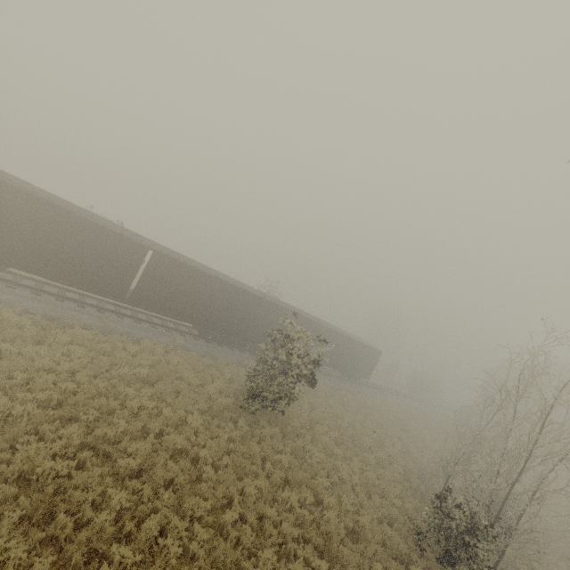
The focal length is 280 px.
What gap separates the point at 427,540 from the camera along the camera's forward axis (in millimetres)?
11844

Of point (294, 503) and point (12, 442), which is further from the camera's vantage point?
point (294, 503)

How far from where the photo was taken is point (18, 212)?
13.2 m

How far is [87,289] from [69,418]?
8.48m

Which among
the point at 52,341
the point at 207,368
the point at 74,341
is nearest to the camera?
the point at 52,341

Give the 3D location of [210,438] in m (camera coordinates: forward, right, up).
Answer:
(11.77, -3.07, -6.35)

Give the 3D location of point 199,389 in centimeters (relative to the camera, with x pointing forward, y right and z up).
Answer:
(1451, -433, -533)

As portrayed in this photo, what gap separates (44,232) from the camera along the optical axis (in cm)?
1394

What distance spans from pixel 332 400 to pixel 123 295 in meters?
17.2

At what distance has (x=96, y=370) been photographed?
465 inches

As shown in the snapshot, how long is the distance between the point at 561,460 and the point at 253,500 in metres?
12.6

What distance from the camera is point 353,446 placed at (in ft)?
54.1

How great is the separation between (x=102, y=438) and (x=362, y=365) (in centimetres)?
2717

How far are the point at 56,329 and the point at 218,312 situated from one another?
9.18m

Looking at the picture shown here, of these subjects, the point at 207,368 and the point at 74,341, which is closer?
the point at 74,341

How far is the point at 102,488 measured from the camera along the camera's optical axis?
7266 mm

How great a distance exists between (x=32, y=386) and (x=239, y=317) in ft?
42.4

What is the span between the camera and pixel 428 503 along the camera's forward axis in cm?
1469

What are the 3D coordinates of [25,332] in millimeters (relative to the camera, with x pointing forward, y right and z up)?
(12117, -11038, -2026)

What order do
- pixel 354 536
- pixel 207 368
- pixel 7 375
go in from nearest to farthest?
pixel 7 375 → pixel 354 536 → pixel 207 368

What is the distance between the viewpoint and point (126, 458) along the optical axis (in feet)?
27.9

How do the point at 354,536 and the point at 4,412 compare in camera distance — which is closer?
the point at 4,412
